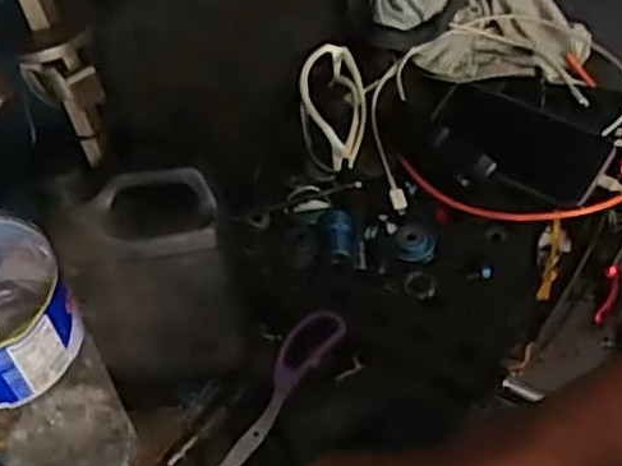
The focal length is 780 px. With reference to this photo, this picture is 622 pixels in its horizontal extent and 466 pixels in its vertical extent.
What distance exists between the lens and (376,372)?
0.581 meters

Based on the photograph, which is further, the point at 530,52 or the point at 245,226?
the point at 530,52

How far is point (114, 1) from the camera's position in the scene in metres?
0.488

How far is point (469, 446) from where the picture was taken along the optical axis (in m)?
0.433

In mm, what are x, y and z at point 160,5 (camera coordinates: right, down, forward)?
(-101, -152, 530)

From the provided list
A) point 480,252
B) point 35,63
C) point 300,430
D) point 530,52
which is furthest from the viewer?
point 530,52

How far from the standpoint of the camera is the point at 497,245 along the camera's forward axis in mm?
633

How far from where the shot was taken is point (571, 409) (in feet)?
1.374

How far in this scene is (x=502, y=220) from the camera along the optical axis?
633 mm

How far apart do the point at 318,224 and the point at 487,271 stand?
143mm

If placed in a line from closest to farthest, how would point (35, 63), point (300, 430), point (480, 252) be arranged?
point (35, 63) < point (300, 430) < point (480, 252)

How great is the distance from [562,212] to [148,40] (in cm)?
34.5

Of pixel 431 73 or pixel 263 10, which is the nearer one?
pixel 263 10

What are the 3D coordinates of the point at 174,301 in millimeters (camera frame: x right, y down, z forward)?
(-99, 50, 567)

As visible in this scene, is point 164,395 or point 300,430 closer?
point 300,430

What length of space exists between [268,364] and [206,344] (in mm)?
59

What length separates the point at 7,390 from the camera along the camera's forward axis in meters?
0.420

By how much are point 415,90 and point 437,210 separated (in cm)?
15.3

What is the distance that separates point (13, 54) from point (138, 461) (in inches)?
12.58

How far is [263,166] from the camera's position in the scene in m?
0.695

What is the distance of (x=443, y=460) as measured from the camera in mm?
426

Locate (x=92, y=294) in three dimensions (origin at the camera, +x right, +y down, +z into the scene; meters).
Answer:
(-0.158, 0.044, 0.563)

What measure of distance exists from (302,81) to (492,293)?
25.2 centimetres
